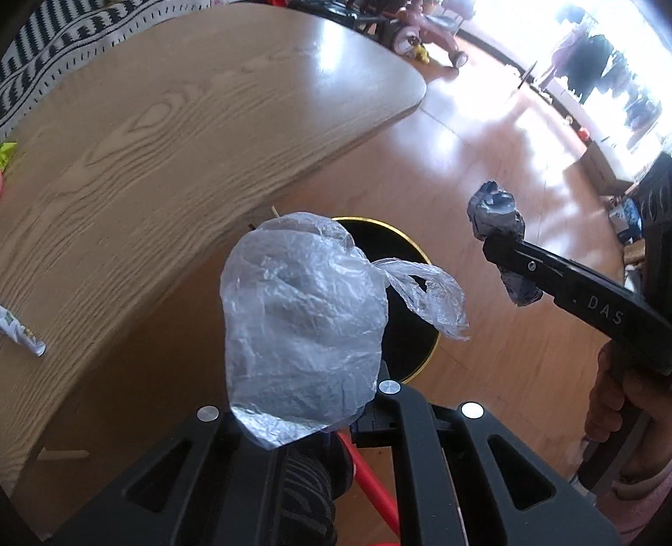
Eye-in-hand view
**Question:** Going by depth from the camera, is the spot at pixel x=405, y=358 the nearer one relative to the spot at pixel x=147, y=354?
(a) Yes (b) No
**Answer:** (a) Yes

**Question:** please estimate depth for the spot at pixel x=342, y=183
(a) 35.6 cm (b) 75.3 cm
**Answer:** (b) 75.3 cm

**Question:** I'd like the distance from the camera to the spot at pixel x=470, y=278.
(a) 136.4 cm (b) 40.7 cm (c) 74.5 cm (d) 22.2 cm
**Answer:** (c) 74.5 cm

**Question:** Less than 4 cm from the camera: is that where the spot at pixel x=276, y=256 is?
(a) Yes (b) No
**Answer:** (b) No

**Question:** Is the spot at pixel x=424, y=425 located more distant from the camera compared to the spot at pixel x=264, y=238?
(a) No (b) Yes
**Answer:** (a) No

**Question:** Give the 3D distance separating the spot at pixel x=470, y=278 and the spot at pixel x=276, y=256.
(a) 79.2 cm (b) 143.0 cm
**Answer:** (a) 79.2 cm

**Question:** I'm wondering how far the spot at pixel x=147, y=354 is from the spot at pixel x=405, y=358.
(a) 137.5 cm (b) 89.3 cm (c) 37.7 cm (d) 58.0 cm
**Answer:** (d) 58.0 cm

